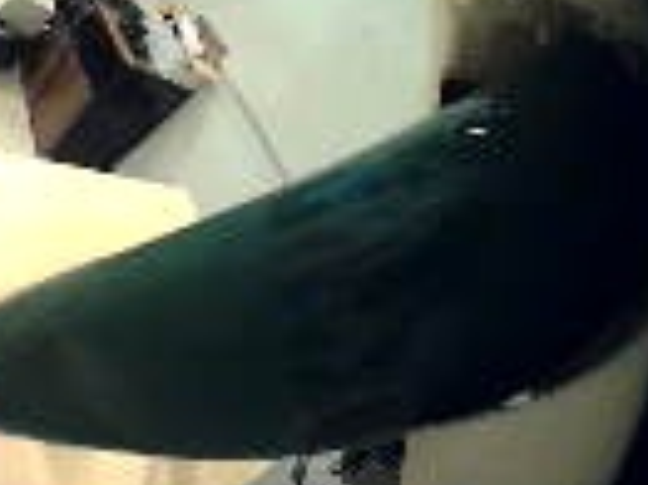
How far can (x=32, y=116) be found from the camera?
1.41m

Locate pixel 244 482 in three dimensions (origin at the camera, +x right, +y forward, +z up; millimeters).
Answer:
(-95, 818, -526)

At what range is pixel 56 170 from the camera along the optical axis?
1.967ft

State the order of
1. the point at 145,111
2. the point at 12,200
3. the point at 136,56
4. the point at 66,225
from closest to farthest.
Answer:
1. the point at 12,200
2. the point at 66,225
3. the point at 136,56
4. the point at 145,111

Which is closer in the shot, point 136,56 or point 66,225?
point 66,225

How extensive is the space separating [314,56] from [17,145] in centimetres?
137.7

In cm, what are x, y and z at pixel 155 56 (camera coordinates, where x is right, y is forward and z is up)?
(-60.1, 137.8, 77.8)

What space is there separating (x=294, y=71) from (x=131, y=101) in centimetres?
68.5

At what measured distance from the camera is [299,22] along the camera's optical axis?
144.5 cm

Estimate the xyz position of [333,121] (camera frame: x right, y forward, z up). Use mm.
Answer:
(58, 1415, 405)

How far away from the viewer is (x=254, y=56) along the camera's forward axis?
1.50 m

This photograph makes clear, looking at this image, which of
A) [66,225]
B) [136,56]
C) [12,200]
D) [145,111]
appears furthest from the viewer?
[145,111]

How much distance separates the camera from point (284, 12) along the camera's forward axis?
1464 millimetres

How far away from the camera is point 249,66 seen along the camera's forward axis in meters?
1.51

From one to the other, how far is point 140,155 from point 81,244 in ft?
4.08

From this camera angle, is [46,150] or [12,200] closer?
[12,200]

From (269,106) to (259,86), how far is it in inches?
3.89

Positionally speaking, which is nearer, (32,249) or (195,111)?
(32,249)

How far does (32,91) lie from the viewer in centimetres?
142.1

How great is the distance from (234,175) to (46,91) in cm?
101.3

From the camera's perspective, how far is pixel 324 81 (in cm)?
142.6

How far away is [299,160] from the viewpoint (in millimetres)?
1451

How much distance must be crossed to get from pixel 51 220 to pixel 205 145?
43.15 inches
